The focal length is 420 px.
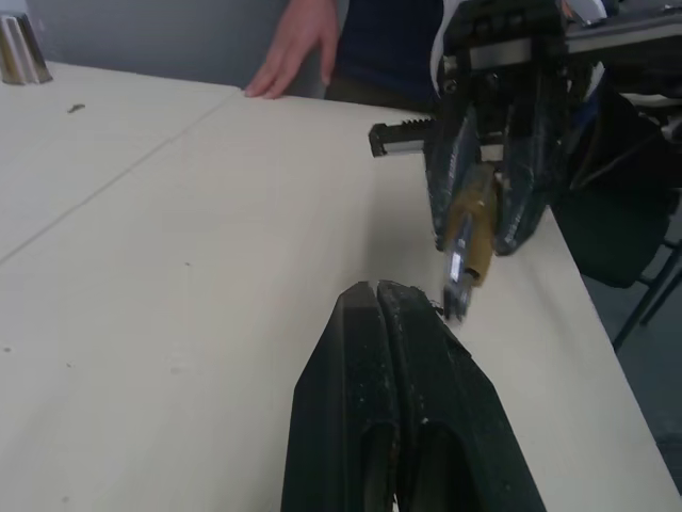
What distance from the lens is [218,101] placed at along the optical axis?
54.0cm

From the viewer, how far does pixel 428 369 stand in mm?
65

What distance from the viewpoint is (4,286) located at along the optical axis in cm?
24.1

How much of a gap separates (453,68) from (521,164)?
0.167ft

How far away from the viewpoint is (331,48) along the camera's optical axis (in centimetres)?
56.5

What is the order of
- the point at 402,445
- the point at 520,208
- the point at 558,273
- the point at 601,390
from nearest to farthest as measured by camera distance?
the point at 402,445, the point at 520,208, the point at 601,390, the point at 558,273

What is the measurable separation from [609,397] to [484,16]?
19.5cm

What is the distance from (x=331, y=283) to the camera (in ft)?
0.861

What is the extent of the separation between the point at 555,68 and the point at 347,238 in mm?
184

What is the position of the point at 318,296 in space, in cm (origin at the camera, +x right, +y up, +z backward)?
(-1.4, -2.3, -25.2)

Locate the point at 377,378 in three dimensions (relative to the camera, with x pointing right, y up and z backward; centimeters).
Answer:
(0.6, -1.8, -6.4)

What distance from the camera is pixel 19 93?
1.660ft

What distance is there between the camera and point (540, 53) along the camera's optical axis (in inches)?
5.38

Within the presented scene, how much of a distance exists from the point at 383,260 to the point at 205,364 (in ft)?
0.436

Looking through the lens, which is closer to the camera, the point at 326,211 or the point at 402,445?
the point at 402,445

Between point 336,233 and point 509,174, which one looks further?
point 336,233

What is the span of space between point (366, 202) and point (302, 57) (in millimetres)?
321

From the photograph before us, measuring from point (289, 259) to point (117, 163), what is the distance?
0.679ft

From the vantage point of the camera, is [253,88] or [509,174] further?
[253,88]

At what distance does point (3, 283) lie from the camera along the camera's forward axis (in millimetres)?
243

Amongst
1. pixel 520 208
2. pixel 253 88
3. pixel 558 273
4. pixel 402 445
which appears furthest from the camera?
pixel 253 88

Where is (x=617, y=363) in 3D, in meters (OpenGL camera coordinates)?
(0.158, -0.061, -0.238)

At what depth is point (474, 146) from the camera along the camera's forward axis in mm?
131
